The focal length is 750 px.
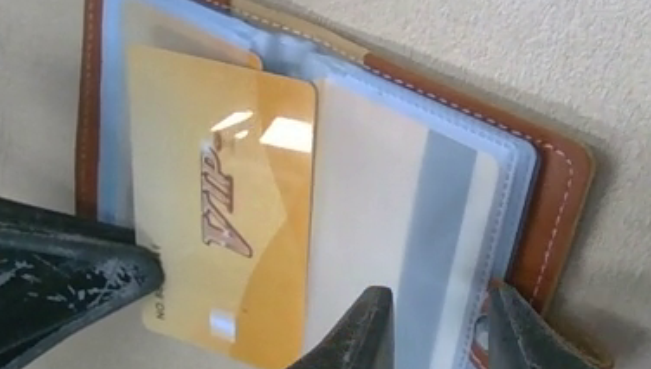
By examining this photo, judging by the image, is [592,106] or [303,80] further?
[303,80]

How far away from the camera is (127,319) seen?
27.0cm

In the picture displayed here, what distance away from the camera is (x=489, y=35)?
156mm

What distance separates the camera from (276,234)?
7.71 inches

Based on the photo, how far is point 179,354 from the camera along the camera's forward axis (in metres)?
0.256

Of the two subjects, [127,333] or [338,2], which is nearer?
[338,2]

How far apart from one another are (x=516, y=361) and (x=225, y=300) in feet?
0.415

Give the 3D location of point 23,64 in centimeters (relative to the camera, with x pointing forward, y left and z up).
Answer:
(27.1, 9.9, 3.9)

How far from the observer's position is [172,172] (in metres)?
0.212

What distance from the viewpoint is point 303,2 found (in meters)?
0.187

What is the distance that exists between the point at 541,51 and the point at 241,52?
0.252 feet

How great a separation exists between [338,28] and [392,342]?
7.8cm

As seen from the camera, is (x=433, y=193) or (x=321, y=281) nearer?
(x=433, y=193)

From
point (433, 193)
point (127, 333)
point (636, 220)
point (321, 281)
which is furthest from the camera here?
point (127, 333)

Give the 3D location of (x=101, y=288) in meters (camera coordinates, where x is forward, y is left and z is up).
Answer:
(0.216, 0.060, -0.029)

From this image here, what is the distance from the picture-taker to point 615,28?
138mm

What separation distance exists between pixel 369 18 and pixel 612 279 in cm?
8.0

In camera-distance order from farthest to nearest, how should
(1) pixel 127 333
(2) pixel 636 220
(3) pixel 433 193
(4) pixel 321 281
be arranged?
(1) pixel 127 333, (4) pixel 321 281, (3) pixel 433 193, (2) pixel 636 220

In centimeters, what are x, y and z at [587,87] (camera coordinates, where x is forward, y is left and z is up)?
(14.5, -5.2, 1.9)

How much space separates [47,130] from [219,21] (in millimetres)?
103

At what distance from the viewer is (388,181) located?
17.2cm

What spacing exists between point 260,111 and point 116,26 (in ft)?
0.190

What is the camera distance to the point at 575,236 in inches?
6.03
